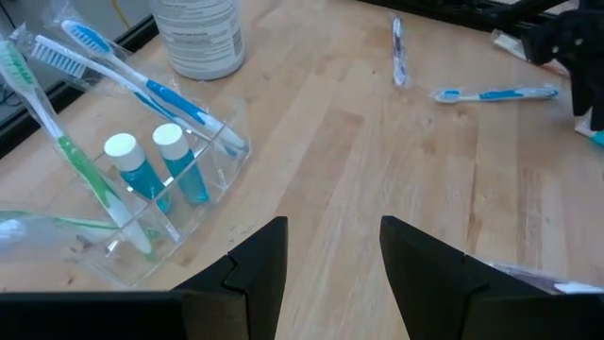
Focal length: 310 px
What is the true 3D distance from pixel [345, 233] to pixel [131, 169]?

About 19.4 centimetres

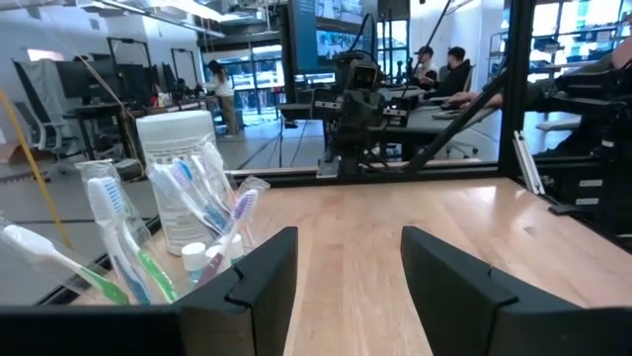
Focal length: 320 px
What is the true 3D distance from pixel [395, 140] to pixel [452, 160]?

About 30.2 centimetres

